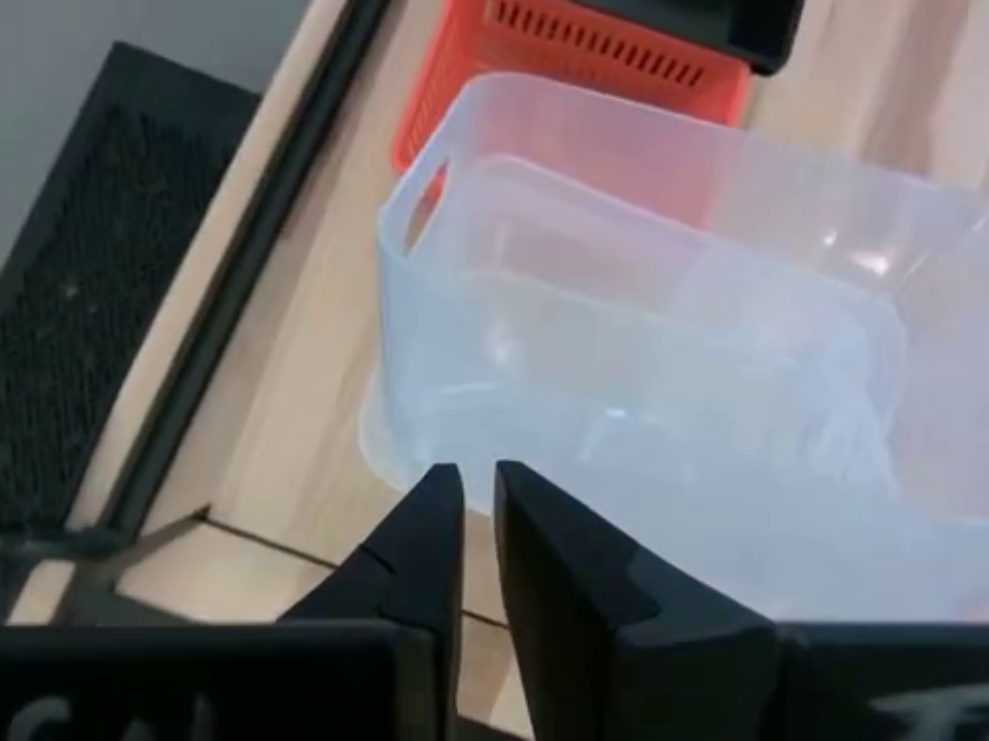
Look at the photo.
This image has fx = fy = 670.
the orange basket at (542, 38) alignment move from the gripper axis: Right 60 mm, then up 108 mm
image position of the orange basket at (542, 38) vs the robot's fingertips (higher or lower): Higher
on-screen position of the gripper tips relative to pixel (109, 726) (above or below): Above
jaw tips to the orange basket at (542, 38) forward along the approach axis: 316 mm
